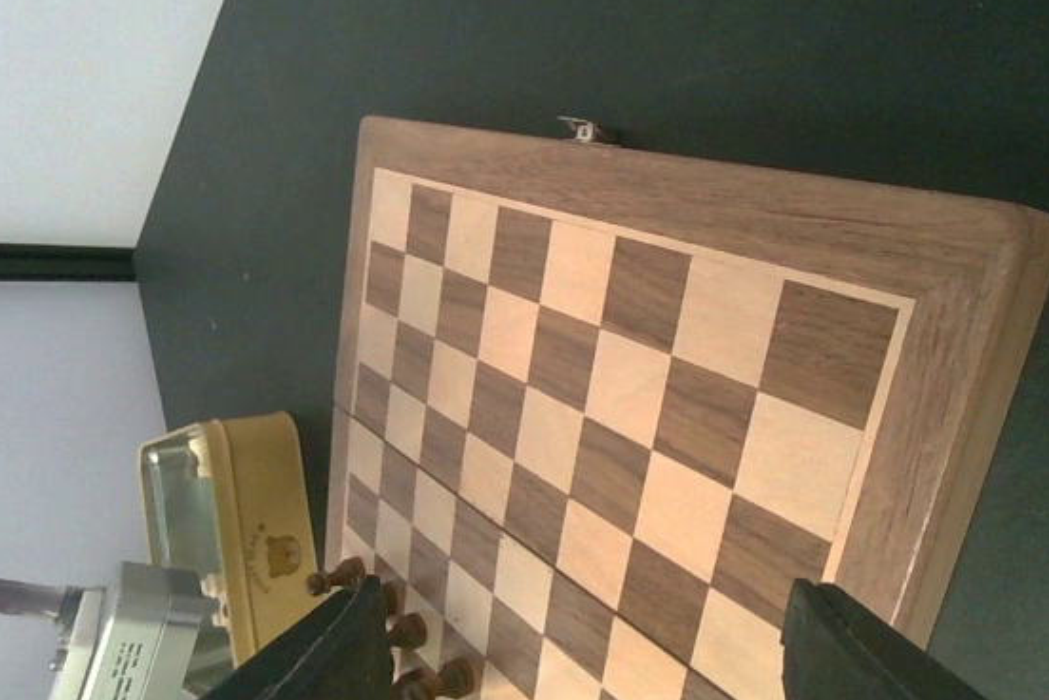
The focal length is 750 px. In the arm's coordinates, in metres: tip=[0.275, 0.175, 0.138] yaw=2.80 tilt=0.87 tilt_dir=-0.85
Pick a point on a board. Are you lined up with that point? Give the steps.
Board: at (650, 392)
Spot straight below the gripper: (922, 491)
Gap right in the image ≈ -0.080 m
Gap up in the image ≈ 0.017 m
Image right, in the arm's axes = (cos(yaw), sin(yaw)) = (cos(2.80), sin(2.80)) = (-0.942, 0.335)
Image up, in the arm's axes = (-sin(yaw), cos(yaw)) = (-0.335, -0.942)
Move = gap right * image right + gap up * image up = -0.080 * (-0.942, 0.335) + 0.017 * (-0.335, -0.942) = (0.070, -0.043) m
Target = tip + move = (0.275, 0.175) + (0.070, -0.043) = (0.345, 0.132) m
Distance to move = sqrt(0.070^2 + (-0.043)^2) = 0.082 m
Lined up (within 0.02 m)? 0.082 >= 0.02, so no
